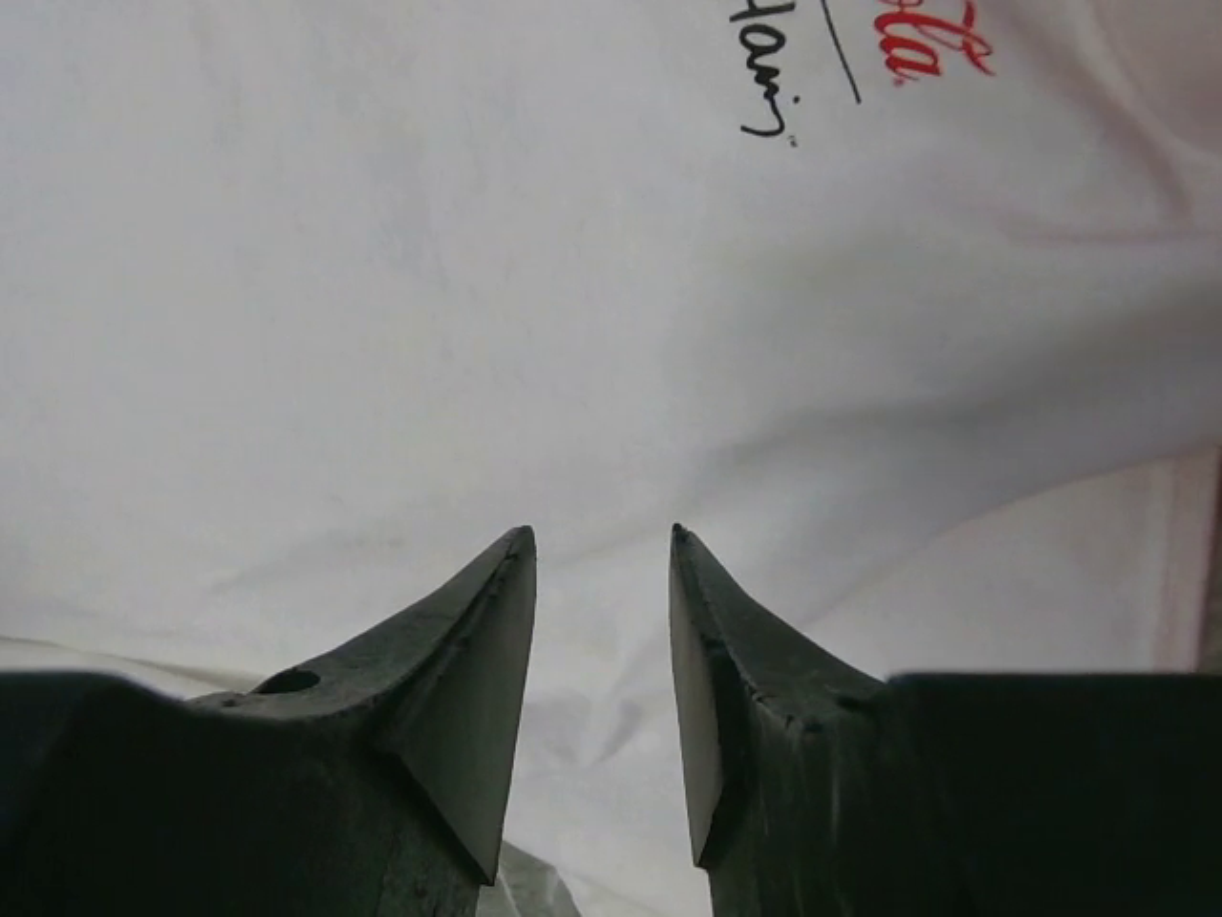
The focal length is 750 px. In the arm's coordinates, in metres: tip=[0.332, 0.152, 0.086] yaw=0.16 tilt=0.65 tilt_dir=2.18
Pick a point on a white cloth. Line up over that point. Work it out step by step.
White cloth: pixel (379, 285)
Going straight down, the gripper lands at: (692, 447)
Offset right in the image ≈ -0.099 m
Offset up in the image ≈ 0.044 m
Image right, in the arm's axes = (cos(yaw), sin(yaw)) = (cos(0.16), sin(0.16)) = (0.987, 0.159)
Image up, in the arm's axes = (-sin(yaw), cos(yaw)) = (-0.159, 0.987)
Move = offset right × image right + offset up × image up = -0.099 × (0.987, 0.159) + 0.044 × (-0.159, 0.987) = (-0.105, 0.028) m
Target = tip + move = (0.332, 0.152) + (-0.105, 0.028) = (0.227, 0.180) m
Length of the move = √((-0.105)² + 0.028²) = 0.109 m
Lined up before the move (within 0.02 m)? 0.109 ≥ 0.02, so no
